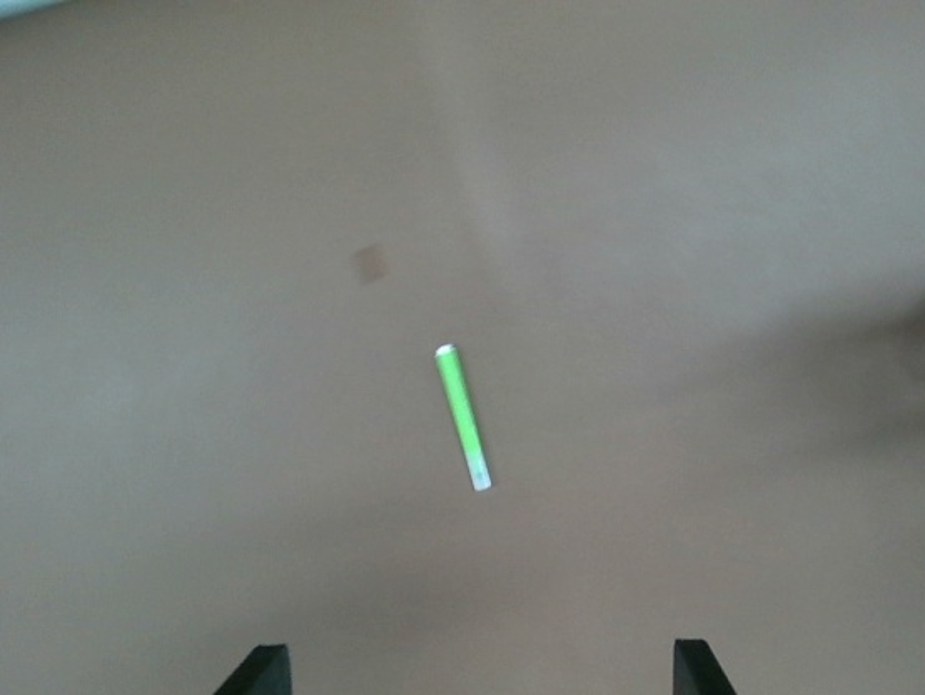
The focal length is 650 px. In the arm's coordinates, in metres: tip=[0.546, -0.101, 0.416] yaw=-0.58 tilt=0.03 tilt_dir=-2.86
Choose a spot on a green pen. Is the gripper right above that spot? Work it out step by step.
Green pen: at (448, 360)
Where the gripper would land: (525, 424)
Offset right in the picture ≈ -0.067 m
Offset up in the picture ≈ 0.059 m
Picture right, in the arm's axes = (cos(yaw), sin(yaw)) = (cos(-0.58), sin(-0.58)) = (0.836, -0.548)
Picture up, in the arm's axes = (-sin(yaw), cos(yaw)) = (0.548, 0.836)
Move = offset right × picture right + offset up × picture up = -0.067 × (0.836, -0.548) + 0.059 × (0.548, 0.836) = (-0.024, 0.086) m
Goal = tip + move = (0.546, -0.101) + (-0.024, 0.086) = (0.522, -0.015) m
Length of the move = √((-0.024)² + 0.086²) = 0.089 m
Lined up (within 0.02 m)? 0.089 ≥ 0.02, so no
